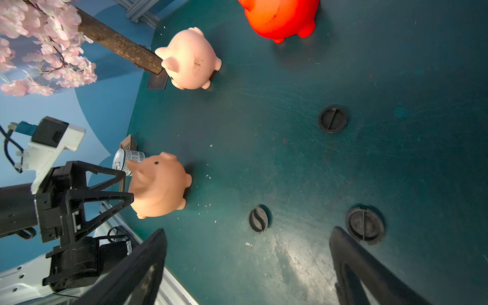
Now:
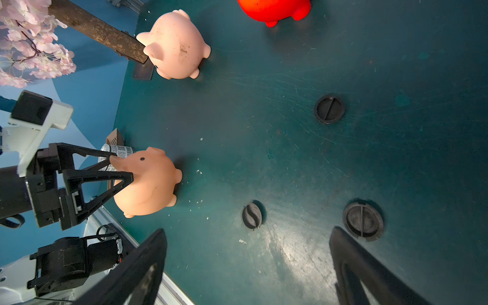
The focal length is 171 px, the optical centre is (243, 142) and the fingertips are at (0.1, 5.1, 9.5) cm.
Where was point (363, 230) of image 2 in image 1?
[365, 234]
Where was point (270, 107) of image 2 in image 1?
[277, 116]
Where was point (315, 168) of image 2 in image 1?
[319, 174]
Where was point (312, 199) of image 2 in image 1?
[316, 204]
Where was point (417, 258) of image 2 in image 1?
[417, 262]
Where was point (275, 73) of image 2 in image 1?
[282, 85]
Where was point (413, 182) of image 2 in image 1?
[412, 189]
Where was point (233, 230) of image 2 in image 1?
[240, 233]
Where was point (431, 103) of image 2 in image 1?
[427, 115]
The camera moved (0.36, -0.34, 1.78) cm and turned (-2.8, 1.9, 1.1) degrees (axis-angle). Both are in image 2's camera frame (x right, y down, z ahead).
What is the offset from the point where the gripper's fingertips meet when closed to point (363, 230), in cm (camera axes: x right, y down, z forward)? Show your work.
Match in image 1: (365, 234)
Lens distortion: small
Without the rotation = (365, 234) rotated by (2.8, -1.9, -1.1) degrees = (355, 219)
Parallax in y = 219 − 230 = -11 px
Pixels from centre = 219 − 142 = 77 px
Depth = (focal length × move down − pixels from centre × move ahead) / parallax = (171 × (-0.34) − 77 × 1.78) / (-11) = (-58.14 − 137.06) / (-11) = -195.2 / (-11) = 17.7 cm
Right of the camera ≈ 12.4 cm
Down from the camera ≈ 8.4 cm
From the fingertips = (right, down, depth) − fingertips = (12.4, 8.4, 17.7) − (0.1, 5.1, 9.5) = (12.3, 3.3, 8.2) cm
Would closing now pinch that exact spot? no
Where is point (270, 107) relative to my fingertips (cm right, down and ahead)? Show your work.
Match in image 1: (277, 116)
Lens distortion: small
Without the rotation = (277, 116) rotated by (2.8, -1.9, -1.1) degrees = (271, 107)
Parallax in x = 271 − 270 = 1 px, too small to triangulate
Estimated depth ≈ 27.1 cm
Right of the camera ≈ 4.2 cm
Down from the camera ≈ -5.3 cm
From the fingertips = (right, down, depth) − fingertips = (4.2, -5.3, 27.1) − (0.1, 5.1, 9.5) = (4.1, -10.4, 17.6) cm
Would closing now pinch that exact spot? no
